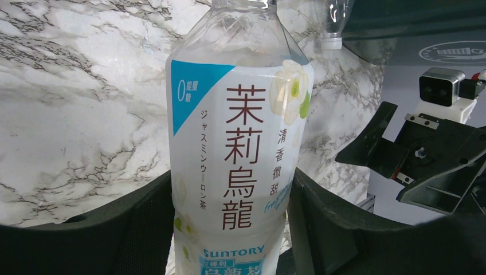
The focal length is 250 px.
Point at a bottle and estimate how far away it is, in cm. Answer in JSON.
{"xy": [240, 71], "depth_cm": 7.8}
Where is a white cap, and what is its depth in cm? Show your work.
Position in the image: (331, 43)
Edge pixels: (321, 43), (341, 43)
Size in the image = 341 − 321 = 20 px
Physical size ≈ 3.3 cm
Depth = focal length × physical size ÷ size in the image = 250 × 3.3 ÷ 20 = 41.2 cm
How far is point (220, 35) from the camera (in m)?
0.088
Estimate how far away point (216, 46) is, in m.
0.084
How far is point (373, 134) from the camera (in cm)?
35.3
